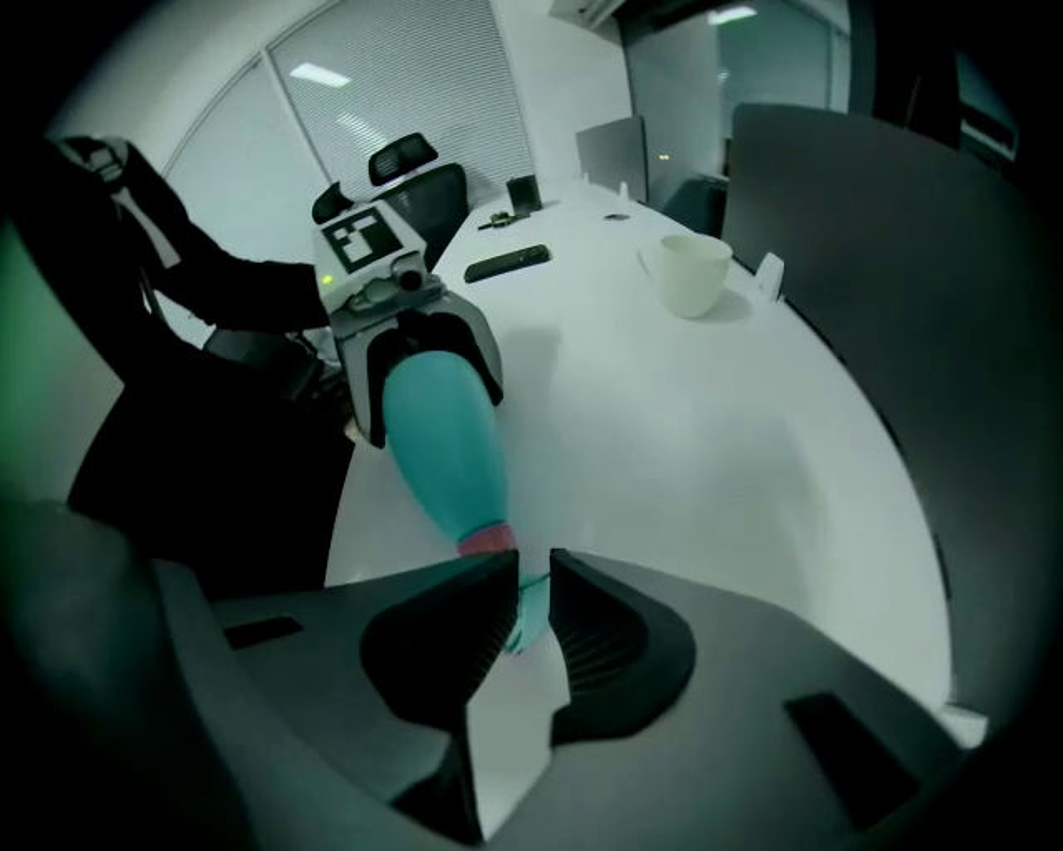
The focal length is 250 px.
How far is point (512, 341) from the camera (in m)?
0.308
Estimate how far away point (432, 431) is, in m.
0.155
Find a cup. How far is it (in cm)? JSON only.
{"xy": [688, 273], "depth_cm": 21.3}
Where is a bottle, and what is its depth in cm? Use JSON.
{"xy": [444, 441], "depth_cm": 15.5}
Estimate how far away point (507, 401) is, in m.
0.255
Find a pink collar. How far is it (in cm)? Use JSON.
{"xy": [489, 539], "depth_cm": 15.0}
